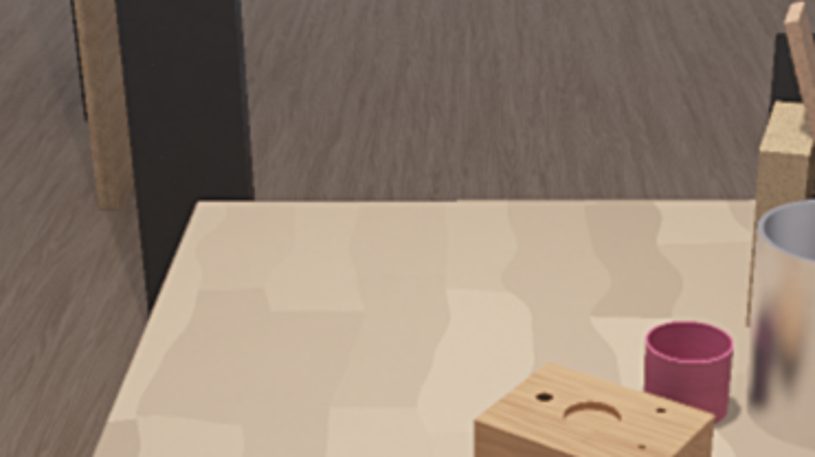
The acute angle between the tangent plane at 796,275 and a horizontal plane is 90 degrees.
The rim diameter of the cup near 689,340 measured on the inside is 1.9 in.
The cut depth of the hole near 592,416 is 0.2 in.
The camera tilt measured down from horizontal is 24 degrees.
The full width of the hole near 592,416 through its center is 1.3 in.
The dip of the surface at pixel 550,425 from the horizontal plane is 1 degree.
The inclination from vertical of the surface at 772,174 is 0 degrees.
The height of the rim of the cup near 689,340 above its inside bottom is 1.7 in.
